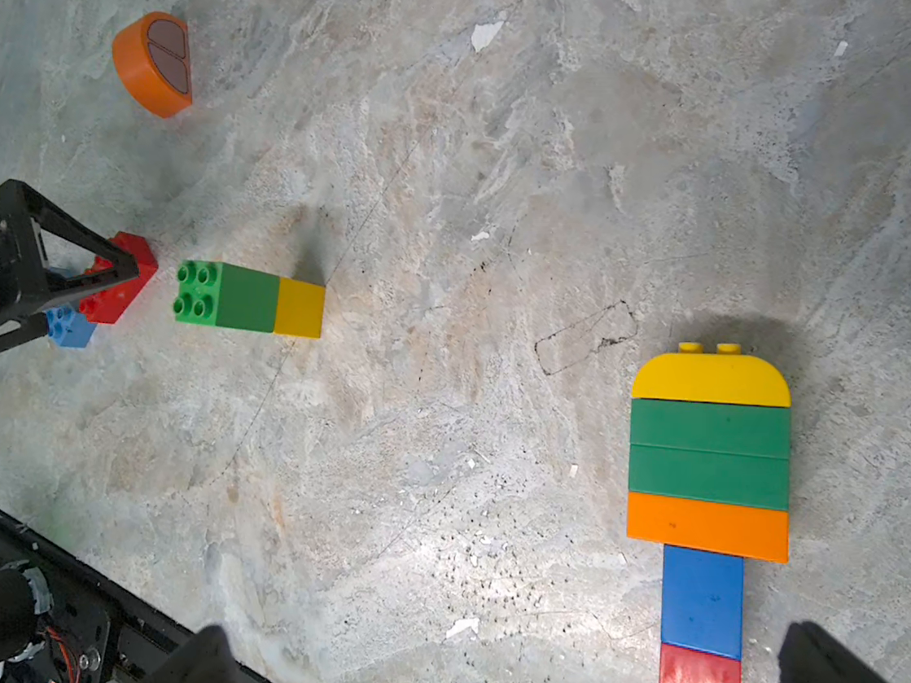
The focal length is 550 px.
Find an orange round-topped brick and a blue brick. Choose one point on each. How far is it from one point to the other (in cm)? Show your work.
Orange round-topped brick: at (154, 41), depth ≈ 40.1 cm
Blue brick: at (702, 577), depth ≈ 23.1 cm
Difference in the image plane ≈ 45.0 cm
Depth difference = 40.1 − 23.1 = 17.0 cm
Straight-line distance = √(difference in the image plane² + depth difference²) = √(45.0² + 17.0²) = 48.1 cm
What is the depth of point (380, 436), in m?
0.334
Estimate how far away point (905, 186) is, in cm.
24.0
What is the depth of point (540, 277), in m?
0.301
